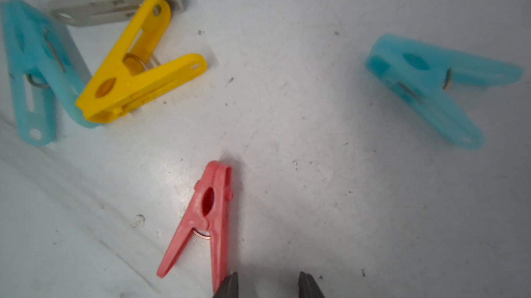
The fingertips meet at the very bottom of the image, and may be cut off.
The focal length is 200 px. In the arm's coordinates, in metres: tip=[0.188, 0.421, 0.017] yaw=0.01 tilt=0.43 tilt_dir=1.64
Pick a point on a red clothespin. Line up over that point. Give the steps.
Red clothespin: pixel (207, 213)
Where the gripper would land: (271, 285)
Gap right in the picture ≈ -0.029 m
Gap up in the picture ≈ 0.034 m
Picture right, in the arm's axes = (cos(yaw), sin(yaw)) = (cos(0.01), sin(0.01)) = (1.000, 0.010)
Picture up, in the arm's axes = (-sin(yaw), cos(yaw)) = (-0.010, 1.000)
Move = gap right · picture right + gap up · picture up = -0.029 · (1.000, 0.010) + 0.034 · (-0.010, 1.000) = (-0.029, 0.034) m
Target = tip + move = (0.188, 0.421) + (-0.029, 0.034) = (0.159, 0.455) m
Distance to move = √((-0.029)² + 0.034²) = 0.045 m
Lined up already (within 0.02 m)? 0.045 ≥ 0.02, so no
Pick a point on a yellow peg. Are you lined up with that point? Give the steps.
Yellow peg: pixel (123, 85)
Where the gripper would land: (271, 285)
Gap right in the picture ≈ -0.062 m
Gap up in the picture ≈ 0.086 m
Picture right, in the arm's axes = (cos(yaw), sin(yaw)) = (cos(0.01), sin(0.01)) = (1.000, 0.010)
Picture up, in the arm's axes = (-sin(yaw), cos(yaw)) = (-0.010, 1.000)
Move = gap right · picture right + gap up · picture up = -0.062 · (1.000, 0.010) + 0.086 · (-0.010, 1.000) = (-0.063, 0.085) m
Target = tip + move = (0.188, 0.421) + (-0.063, 0.085) = (0.125, 0.506) m
Distance to move = √((-0.063)² + 0.085²) = 0.106 m
Lined up (within 0.02 m)? 0.106 ≥ 0.02, so no
